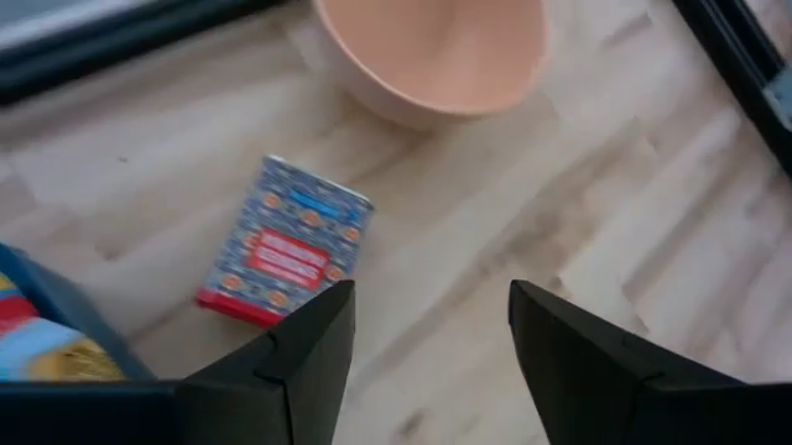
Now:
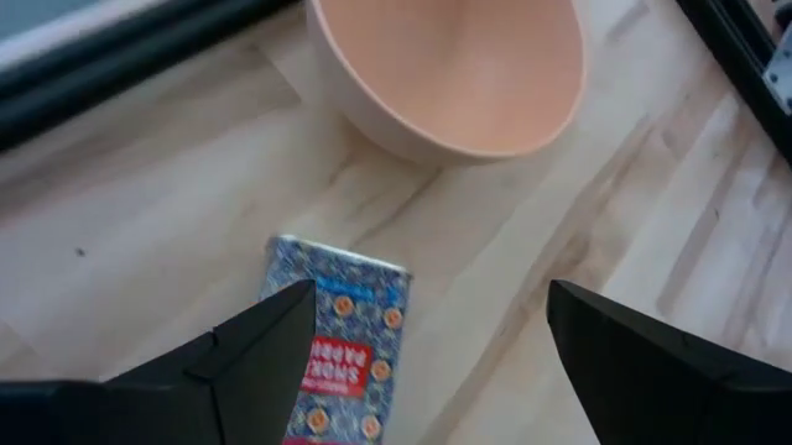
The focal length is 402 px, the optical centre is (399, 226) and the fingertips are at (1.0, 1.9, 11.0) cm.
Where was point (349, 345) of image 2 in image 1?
[311, 249]
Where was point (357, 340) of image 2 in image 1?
[318, 246]
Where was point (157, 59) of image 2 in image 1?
[193, 25]
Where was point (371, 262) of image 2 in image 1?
[341, 189]
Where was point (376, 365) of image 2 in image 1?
[333, 269]
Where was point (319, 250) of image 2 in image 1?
[299, 172]
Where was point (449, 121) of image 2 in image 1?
[432, 88]
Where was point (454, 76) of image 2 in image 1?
[443, 59]
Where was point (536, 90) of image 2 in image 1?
[507, 72]
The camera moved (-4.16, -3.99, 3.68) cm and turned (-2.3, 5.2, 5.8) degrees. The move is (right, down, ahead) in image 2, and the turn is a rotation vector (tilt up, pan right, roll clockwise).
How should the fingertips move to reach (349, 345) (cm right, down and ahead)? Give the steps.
In image 1: (311, 249)
Lens distortion: small
Without the rotation = (311, 249) rotated by (2.3, -5.2, -5.8) degrees = (274, 244)
Parallax in y = 244 - 345 = -101 px
Pixels from centre = 244 - 226 = 18 px
Depth = (focal length * move down - pixels from centre * move ahead) / parallax = (402 * (-3.99) - 18 * 3.68) / (-101) = (-1603.98 - 66.24) / (-101) = -1670.22 / (-101) = 16.5 cm
Right of the camera = (x - centre x) * depth / focal length = (349 - 399) * 16.5 / 402 = -2.1 cm
Down from the camera = (y - centre y) * depth / focal length = (345 - 226) * 16.5 / 402 = 4.9 cm
From the fingertips = (right, down, depth) - fingertips = (-2.1, 4.9, 16.5) - (1.0, 1.9, 11.0) = (-3.1, 3.0, 5.5) cm
Between the fingers? no
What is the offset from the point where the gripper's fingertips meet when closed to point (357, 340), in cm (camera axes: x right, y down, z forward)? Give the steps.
In image 1: (318, 246)
Lens distortion: small
Without the rotation = (318, 246) rotated by (2.3, -5.2, -5.8) degrees = (281, 240)
Parallax in y = 240 - 340 = -100 px
Pixels from centre = 240 - 226 = 14 px
Depth = (focal length * move down - pixels from centre * move ahead) / parallax = (402 * (-3.99) - 14 * 3.68) / (-100) = (-1603.98 - 51.52) / (-100) = -1655.5 / (-100) = 16.6 cm
Right of the camera = (x - centre x) * depth / focal length = (357 - 399) * 16.6 / 402 = -1.7 cm
Down from the camera = (y - centre y) * depth / focal length = (340 - 226) * 16.6 / 402 = 4.7 cm
From the fingertips = (right, down, depth) - fingertips = (-1.7, 4.7, 16.6) - (1.0, 1.9, 11.0) = (-2.7, 2.8, 5.6) cm
Between the fingers? no
